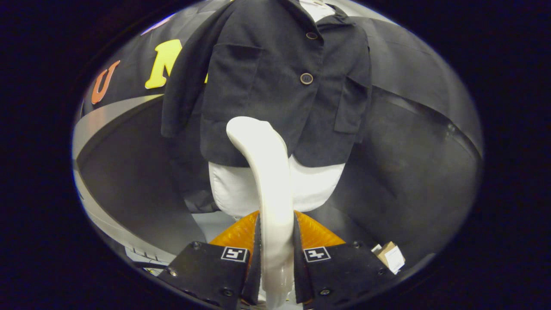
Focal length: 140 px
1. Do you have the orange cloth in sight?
No
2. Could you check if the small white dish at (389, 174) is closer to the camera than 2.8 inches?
I can't see the small white dish here.
3. Range to point (244, 248)? Tell me briefly.
Point (244, 248) lies at roughly 2.5 inches from the camera.
